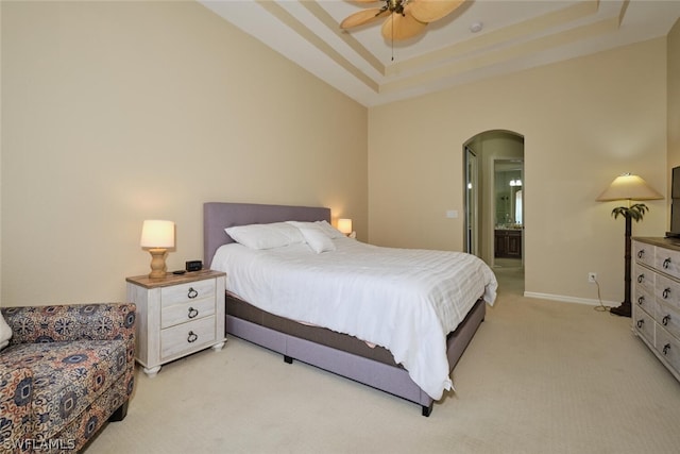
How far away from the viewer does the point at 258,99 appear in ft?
11.1

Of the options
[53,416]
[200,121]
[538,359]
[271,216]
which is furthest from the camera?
[271,216]

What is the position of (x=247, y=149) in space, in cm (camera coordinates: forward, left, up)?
(324, 100, 84)

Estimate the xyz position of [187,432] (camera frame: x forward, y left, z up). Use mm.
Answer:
(1532, 777, -1045)

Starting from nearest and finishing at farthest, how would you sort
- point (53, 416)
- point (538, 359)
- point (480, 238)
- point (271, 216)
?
point (53, 416)
point (538, 359)
point (271, 216)
point (480, 238)

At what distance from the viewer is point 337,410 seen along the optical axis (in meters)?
1.70

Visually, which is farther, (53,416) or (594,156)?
(594,156)

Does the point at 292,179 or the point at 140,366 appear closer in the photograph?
the point at 140,366

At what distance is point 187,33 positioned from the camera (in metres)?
2.70

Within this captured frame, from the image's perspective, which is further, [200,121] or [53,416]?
[200,121]

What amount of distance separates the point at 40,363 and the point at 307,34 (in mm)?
3530

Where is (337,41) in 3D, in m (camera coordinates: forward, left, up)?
(3.61, 0.03, 2.22)

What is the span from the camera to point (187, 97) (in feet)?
8.89

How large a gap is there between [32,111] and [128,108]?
553 mm

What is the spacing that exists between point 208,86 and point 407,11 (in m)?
1.92

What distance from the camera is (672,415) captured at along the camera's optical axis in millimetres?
1617

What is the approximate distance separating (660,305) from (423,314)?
191 centimetres

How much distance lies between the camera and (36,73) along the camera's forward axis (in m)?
1.91

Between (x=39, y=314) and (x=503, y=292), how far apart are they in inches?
185

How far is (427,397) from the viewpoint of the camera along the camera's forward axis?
5.27ft

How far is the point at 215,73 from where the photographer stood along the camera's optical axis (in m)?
2.93

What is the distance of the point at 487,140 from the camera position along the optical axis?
6.15 metres

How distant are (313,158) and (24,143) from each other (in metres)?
2.84
